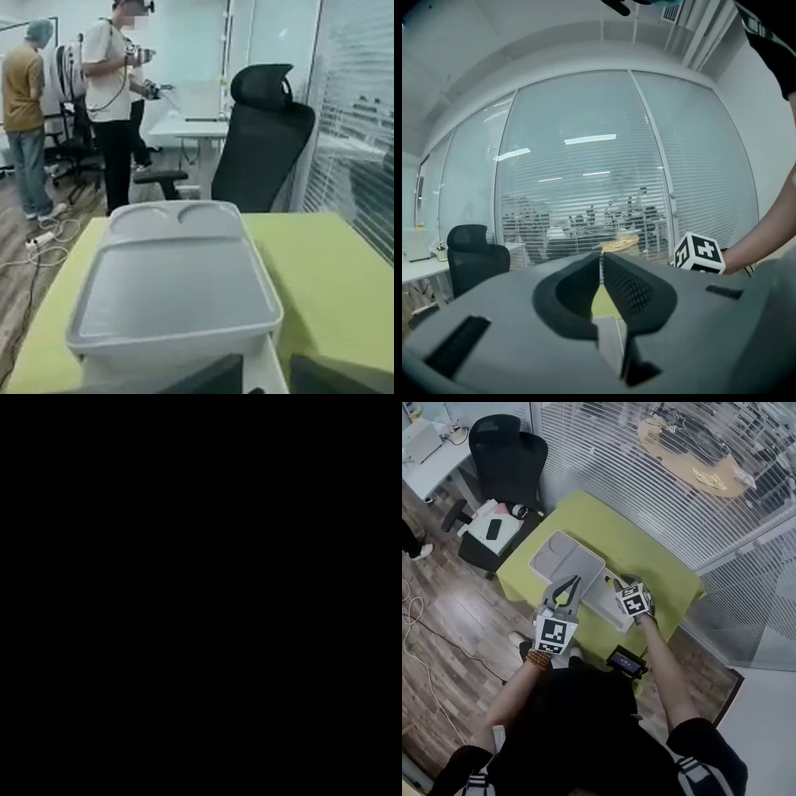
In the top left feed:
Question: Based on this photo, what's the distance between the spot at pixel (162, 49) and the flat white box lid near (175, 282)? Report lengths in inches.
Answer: approx 144.5 in

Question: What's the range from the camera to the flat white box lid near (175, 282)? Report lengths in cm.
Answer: Maybe 23.6 cm.

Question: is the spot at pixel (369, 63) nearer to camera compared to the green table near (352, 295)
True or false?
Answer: false

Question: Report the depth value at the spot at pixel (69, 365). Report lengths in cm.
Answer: The spot at pixel (69, 365) sits about 23.3 cm away.

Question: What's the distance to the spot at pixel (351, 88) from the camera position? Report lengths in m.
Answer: 0.526 m from the camera.

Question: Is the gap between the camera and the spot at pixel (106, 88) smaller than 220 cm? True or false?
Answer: true

